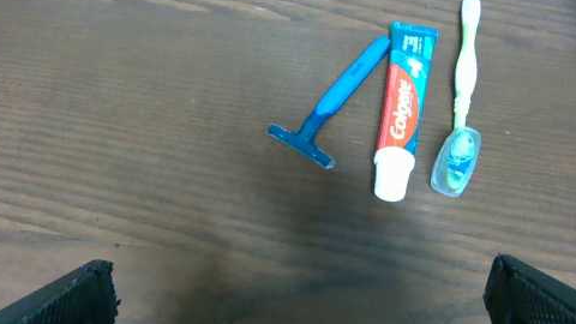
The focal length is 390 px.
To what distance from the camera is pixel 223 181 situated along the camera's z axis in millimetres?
220

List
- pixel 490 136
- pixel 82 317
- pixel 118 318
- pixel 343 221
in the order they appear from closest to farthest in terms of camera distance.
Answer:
pixel 82 317 < pixel 118 318 < pixel 343 221 < pixel 490 136

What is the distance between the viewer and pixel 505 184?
0.223 metres

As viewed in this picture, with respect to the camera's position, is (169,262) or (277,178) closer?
(169,262)

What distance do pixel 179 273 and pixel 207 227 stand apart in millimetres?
26

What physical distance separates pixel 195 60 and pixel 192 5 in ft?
0.195

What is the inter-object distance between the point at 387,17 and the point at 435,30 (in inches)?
1.54

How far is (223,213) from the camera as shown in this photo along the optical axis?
211 mm

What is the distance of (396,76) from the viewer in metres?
0.241

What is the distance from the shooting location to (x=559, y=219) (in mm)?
213

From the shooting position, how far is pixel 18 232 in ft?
0.666

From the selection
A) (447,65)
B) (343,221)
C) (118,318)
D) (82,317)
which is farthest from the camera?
(447,65)

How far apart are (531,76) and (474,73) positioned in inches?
1.80

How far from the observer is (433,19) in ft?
0.962

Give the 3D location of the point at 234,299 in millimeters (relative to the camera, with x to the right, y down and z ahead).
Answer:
(-25, 65, 189)

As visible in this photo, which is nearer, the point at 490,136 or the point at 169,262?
the point at 169,262

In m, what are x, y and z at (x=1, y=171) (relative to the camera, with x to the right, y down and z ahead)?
(-0.161, 0.005, 0.220)

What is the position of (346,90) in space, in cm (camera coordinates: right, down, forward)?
(3.6, -4.4, 23.7)

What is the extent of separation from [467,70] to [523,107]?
0.044 meters

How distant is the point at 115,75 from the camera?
0.257m

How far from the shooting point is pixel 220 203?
214 millimetres

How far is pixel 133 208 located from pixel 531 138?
24.0 centimetres

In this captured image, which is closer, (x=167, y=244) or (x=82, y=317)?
(x=82, y=317)
